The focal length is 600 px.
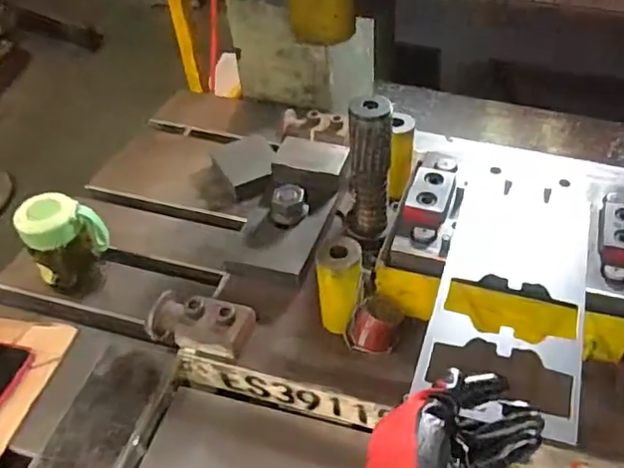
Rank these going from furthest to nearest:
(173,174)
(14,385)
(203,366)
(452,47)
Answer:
(452,47)
(173,174)
(14,385)
(203,366)

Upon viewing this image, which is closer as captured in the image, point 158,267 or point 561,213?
point 561,213

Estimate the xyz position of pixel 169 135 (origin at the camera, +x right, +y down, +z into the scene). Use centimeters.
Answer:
(-23.3, -16.3, 104.8)

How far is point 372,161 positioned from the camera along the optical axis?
0.547 meters

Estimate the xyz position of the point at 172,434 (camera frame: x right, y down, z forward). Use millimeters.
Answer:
(-120, 176, 548)

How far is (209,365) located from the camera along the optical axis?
0.583 metres

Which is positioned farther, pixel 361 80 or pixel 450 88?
pixel 450 88

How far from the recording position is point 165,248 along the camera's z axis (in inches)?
34.62

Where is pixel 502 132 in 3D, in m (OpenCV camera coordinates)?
(0.437, -0.232, 1.340)

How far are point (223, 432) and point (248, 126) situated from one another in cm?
64.7

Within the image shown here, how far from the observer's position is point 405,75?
1.987 m

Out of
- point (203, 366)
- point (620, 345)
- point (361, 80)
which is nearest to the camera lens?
point (620, 345)

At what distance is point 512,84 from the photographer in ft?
6.743

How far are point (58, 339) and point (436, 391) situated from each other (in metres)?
0.525

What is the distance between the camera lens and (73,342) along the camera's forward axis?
2.508 feet

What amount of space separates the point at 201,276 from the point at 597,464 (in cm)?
55.3

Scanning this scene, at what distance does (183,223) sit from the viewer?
927mm

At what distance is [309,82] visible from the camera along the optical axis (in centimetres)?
104.8

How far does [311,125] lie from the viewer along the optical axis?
767 mm

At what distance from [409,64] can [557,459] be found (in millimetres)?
1692

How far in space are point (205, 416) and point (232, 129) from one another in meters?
0.627

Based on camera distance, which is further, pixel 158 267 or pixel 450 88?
pixel 450 88

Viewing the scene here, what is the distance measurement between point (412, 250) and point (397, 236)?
20 mm
